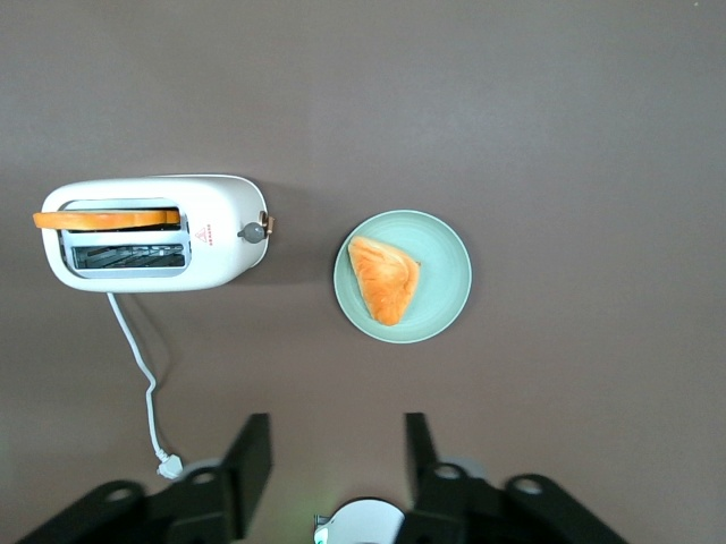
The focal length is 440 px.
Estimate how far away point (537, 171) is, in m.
0.621
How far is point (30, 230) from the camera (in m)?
0.648
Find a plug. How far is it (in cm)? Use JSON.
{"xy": [170, 465], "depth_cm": 71.7}
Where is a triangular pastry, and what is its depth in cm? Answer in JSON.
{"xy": [382, 278], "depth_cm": 60.7}
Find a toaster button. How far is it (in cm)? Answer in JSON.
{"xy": [251, 234], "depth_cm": 50.5}
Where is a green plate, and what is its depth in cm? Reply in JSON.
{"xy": [437, 312], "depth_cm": 65.6}
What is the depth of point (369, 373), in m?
0.689
